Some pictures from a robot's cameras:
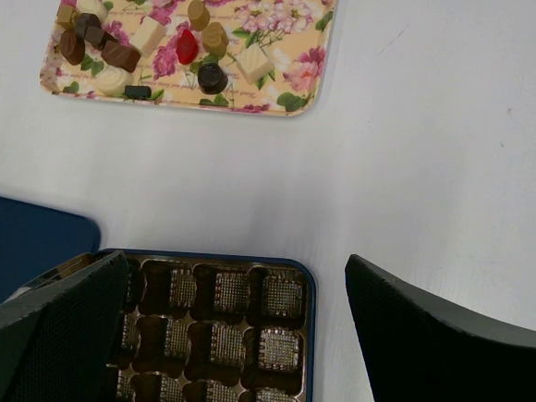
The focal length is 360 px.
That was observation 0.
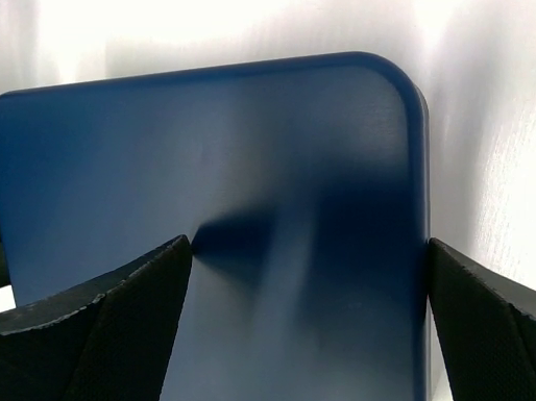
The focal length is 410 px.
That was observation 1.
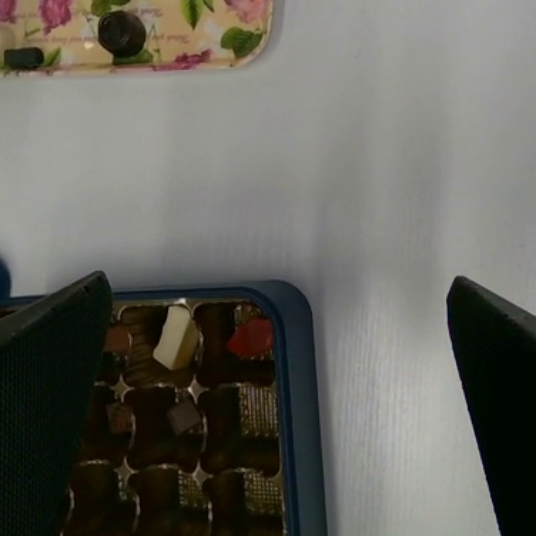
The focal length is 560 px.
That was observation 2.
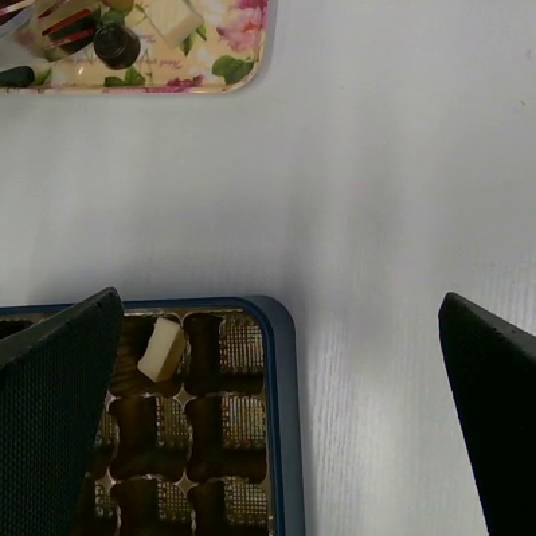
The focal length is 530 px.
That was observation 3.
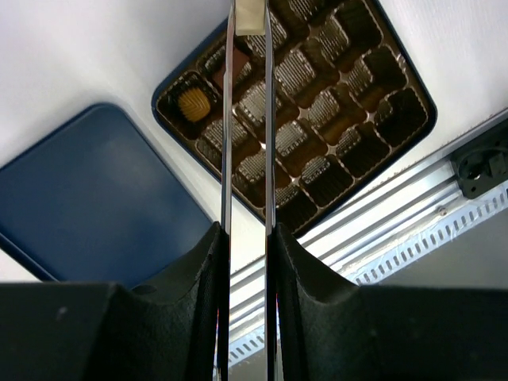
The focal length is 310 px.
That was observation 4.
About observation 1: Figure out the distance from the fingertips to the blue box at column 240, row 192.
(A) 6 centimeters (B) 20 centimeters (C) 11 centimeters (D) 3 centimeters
D
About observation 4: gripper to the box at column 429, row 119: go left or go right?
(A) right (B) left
A
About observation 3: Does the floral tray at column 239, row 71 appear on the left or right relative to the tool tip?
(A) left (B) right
A
